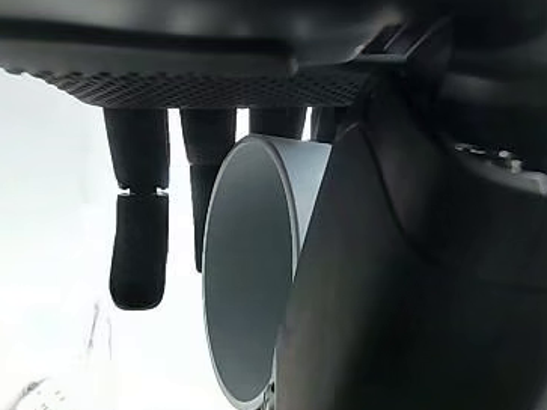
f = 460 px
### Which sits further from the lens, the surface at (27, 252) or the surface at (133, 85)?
The surface at (27, 252)

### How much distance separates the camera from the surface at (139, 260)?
14.3 centimetres

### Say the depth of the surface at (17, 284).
68.8 centimetres

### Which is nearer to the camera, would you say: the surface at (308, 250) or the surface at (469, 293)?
The surface at (469, 293)

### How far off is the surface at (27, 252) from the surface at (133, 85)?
72.7 centimetres

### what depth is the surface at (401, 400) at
6.6 centimetres

